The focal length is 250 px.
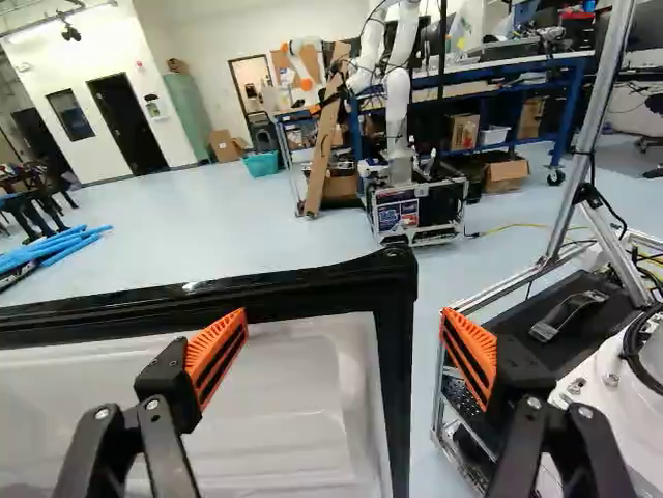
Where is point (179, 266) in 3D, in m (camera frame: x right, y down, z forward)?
(-1.259, 0.048, 1.911)

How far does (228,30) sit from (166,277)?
19.019ft

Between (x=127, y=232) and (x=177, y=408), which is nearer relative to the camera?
(x=177, y=408)

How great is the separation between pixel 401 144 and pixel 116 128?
674.1 centimetres

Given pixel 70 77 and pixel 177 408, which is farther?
pixel 70 77

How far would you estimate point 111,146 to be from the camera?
533.2 centimetres

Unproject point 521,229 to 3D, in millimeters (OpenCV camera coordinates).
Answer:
(1226, -205, 1678)

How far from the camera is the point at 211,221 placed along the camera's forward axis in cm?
264.7

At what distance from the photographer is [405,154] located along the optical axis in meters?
1.476

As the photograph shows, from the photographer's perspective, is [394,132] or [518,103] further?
[518,103]

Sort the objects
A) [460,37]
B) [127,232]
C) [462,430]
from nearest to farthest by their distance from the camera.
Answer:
[462,430], [460,37], [127,232]

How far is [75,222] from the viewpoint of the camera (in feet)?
11.156

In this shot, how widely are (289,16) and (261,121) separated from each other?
2479 millimetres

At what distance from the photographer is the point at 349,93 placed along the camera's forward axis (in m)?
1.340

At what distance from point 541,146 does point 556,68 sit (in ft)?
5.543

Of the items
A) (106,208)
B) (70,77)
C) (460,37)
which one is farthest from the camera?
(70,77)

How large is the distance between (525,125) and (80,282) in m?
3.833

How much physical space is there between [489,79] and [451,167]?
1018 millimetres

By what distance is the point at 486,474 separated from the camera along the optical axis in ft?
1.993

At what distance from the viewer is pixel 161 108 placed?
16.580 ft

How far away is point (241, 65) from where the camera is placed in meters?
5.277

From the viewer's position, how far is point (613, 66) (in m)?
0.328

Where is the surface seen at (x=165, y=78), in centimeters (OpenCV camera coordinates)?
(-352.4, -361.7, 482.2)
